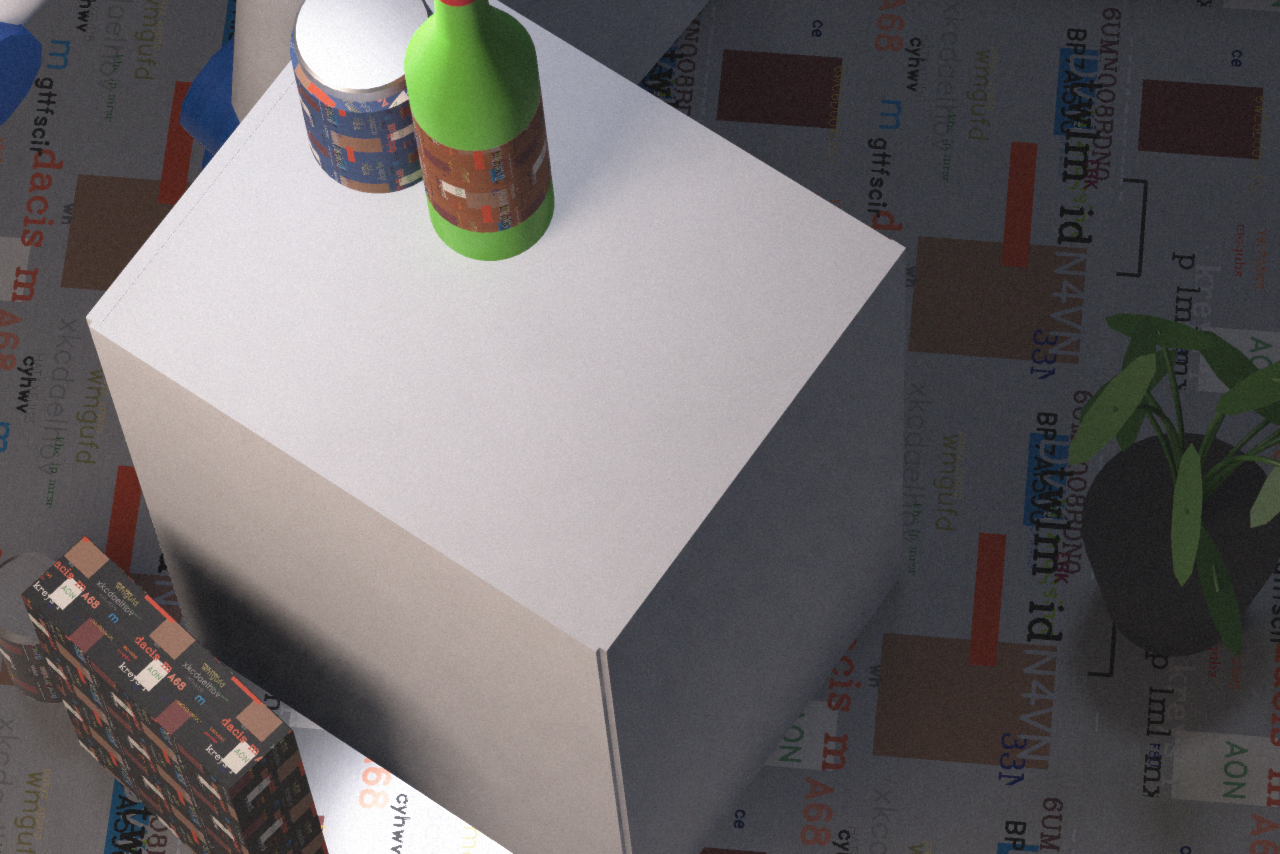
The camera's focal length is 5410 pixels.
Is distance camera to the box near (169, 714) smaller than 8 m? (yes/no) yes
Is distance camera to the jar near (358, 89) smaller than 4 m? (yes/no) yes
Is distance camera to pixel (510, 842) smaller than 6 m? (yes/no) yes
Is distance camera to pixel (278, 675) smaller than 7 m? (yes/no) yes
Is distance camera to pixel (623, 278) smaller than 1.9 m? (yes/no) no
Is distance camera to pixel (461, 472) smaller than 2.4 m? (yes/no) no
